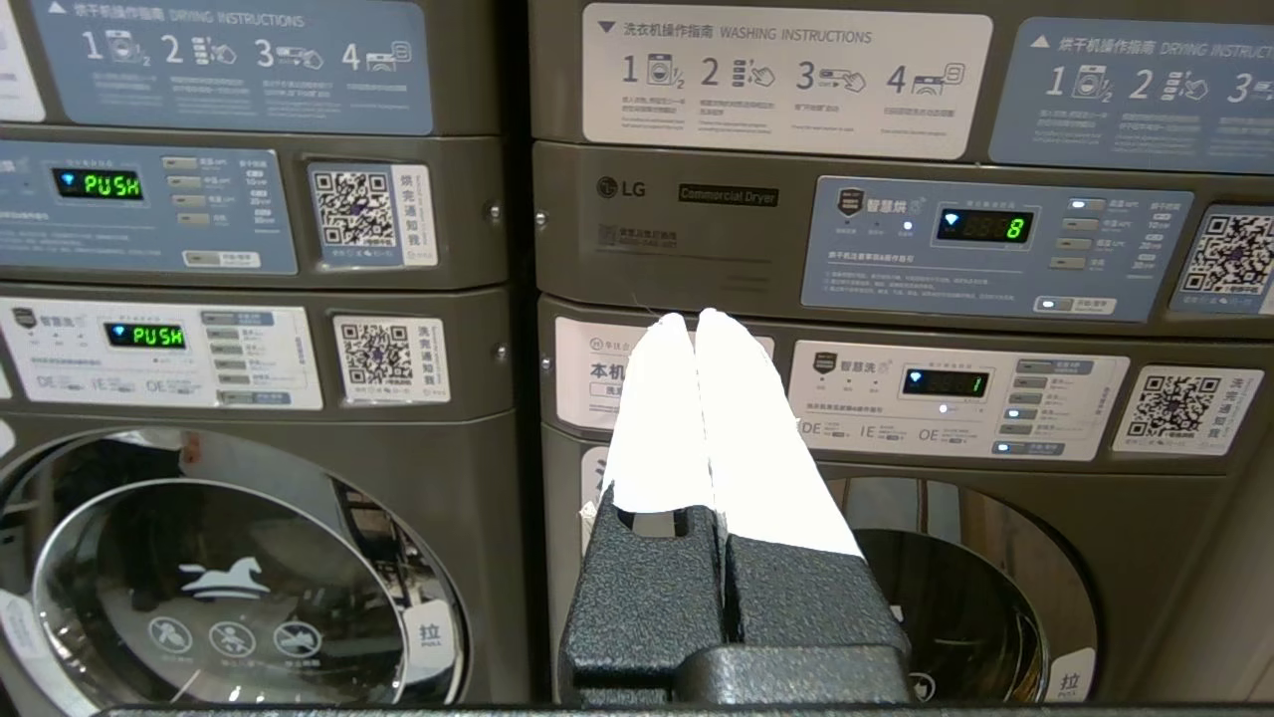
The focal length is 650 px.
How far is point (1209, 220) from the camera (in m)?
0.492
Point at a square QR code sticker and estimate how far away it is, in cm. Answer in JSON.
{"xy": [391, 347], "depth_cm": 59.8}
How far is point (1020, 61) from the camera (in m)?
0.445
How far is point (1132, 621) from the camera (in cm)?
68.4
